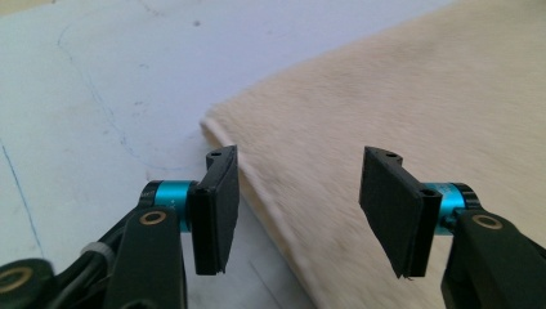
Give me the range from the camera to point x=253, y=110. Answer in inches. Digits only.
6.8
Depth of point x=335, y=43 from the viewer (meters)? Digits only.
0.210
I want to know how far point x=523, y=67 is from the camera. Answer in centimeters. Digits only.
20.5
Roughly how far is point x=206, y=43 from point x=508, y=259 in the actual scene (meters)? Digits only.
0.206
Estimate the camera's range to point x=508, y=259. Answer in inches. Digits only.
2.2
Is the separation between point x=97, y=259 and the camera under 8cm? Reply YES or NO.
YES
